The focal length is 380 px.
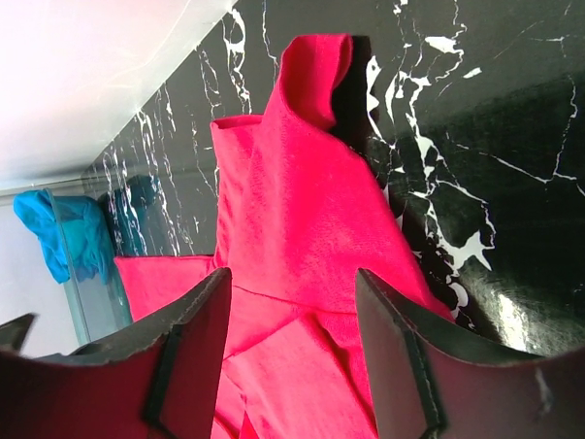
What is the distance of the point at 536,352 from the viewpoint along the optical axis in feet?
0.43

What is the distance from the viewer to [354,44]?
0.17 meters

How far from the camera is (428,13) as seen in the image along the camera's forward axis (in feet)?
0.45

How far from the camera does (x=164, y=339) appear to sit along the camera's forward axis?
0.255ft

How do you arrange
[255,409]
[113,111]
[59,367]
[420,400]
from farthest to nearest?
[113,111], [255,409], [420,400], [59,367]

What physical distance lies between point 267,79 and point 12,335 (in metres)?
0.52

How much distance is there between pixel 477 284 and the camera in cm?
14.2

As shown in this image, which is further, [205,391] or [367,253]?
[367,253]

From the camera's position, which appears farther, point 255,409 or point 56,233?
point 56,233

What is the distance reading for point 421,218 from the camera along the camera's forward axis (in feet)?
0.51

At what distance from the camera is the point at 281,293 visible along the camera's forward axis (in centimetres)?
24.8

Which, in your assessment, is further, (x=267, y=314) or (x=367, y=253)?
(x=267, y=314)

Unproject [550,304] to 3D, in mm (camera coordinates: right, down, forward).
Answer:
(85, 28, 123)

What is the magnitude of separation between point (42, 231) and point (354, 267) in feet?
2.28

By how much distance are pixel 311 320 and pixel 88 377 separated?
0.18 meters

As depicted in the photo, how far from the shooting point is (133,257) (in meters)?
0.57

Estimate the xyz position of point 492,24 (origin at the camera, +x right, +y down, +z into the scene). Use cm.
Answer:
(6.4, -6.2, 12.0)

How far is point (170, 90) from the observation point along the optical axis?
0.34 meters

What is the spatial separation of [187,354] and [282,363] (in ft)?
0.63

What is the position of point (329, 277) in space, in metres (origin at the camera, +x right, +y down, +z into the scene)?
(0.020, 0.031, 0.205)

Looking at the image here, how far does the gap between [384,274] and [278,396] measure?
0.16 meters

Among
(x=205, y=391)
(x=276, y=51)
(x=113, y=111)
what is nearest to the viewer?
(x=205, y=391)

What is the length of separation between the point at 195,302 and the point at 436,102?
0.362 ft
